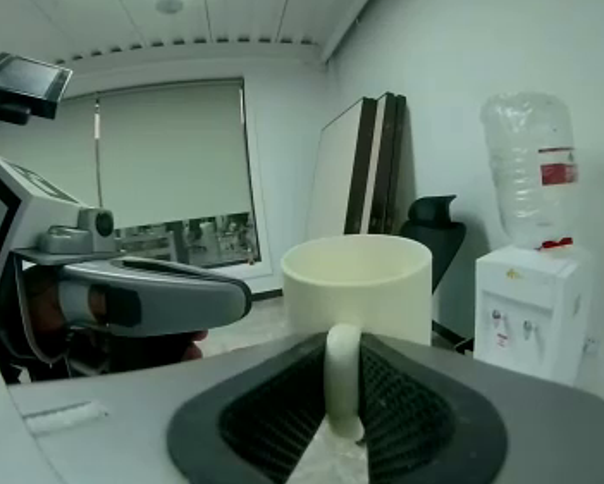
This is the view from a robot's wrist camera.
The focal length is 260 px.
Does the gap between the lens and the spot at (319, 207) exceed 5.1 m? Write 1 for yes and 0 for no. 0
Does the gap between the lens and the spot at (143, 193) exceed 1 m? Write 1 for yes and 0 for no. 1
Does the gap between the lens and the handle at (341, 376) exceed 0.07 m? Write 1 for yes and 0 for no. 1
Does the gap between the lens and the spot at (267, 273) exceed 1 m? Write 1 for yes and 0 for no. 1
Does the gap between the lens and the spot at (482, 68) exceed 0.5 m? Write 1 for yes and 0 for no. 1
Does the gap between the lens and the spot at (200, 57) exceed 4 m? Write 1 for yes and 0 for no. 0
